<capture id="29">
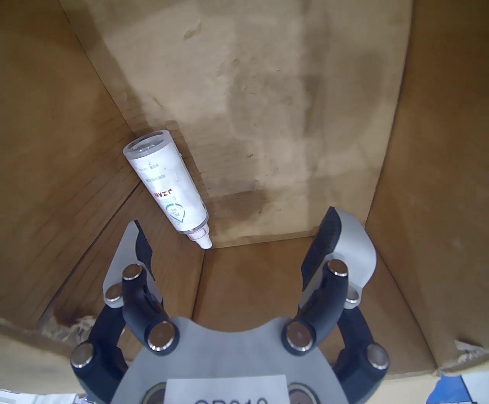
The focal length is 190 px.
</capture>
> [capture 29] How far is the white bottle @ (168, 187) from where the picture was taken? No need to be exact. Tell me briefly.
Maybe 164mm.
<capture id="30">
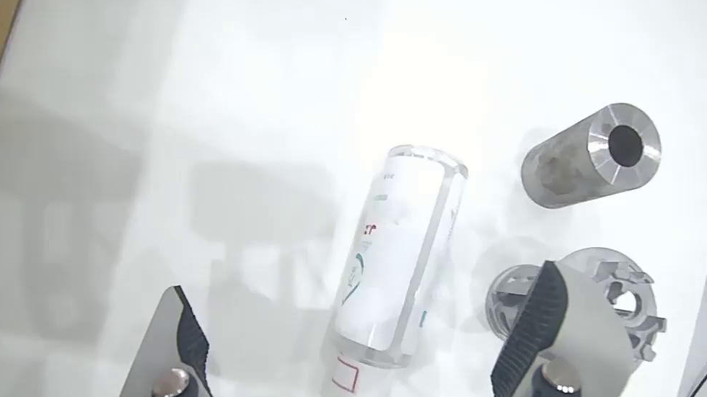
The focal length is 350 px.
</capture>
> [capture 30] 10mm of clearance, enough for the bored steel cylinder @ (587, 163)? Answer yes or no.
No
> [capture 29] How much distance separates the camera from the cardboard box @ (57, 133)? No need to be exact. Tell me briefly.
The cardboard box @ (57, 133) sits about 104mm away.
